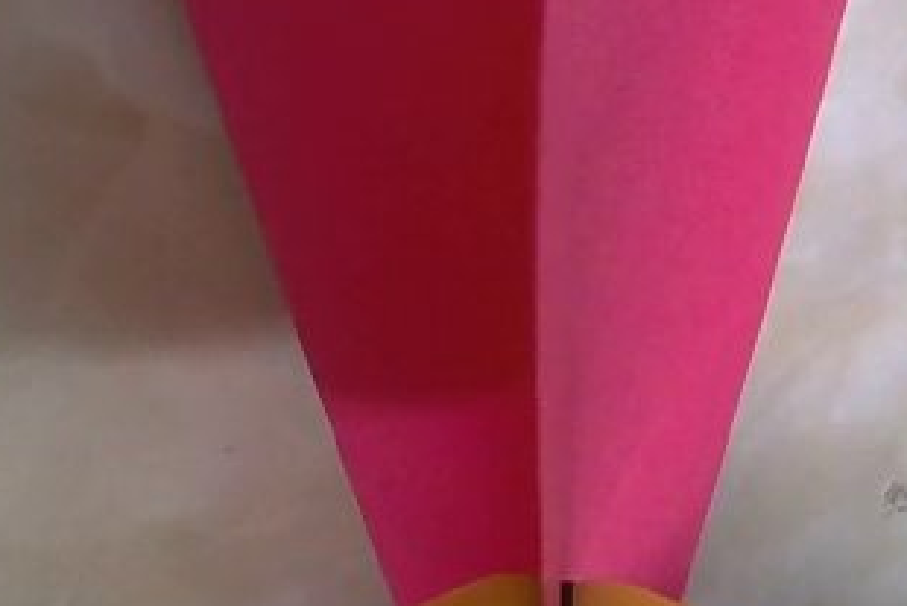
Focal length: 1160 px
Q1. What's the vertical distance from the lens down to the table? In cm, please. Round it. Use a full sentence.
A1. The camera is 9cm above the table.

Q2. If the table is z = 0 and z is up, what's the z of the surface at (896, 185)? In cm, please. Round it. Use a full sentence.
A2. The surface at (896, 185) is 0cm above the table.

